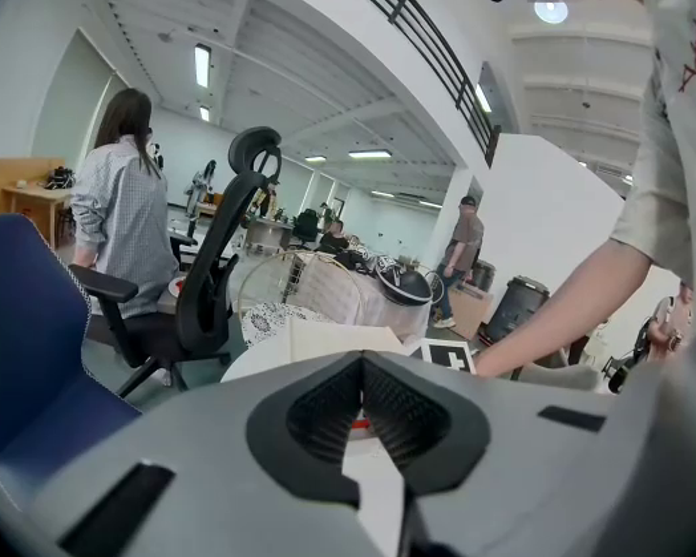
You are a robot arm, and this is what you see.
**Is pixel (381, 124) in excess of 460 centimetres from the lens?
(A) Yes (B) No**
B

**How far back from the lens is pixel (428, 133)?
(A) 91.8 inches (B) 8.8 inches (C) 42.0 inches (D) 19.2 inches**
A

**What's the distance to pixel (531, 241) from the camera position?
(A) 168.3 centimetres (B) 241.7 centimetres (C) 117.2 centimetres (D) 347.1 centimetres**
B

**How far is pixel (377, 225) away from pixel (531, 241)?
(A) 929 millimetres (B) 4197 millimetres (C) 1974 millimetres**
B

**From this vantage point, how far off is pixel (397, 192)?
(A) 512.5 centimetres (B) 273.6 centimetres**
A

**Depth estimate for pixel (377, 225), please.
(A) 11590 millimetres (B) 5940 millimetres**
B

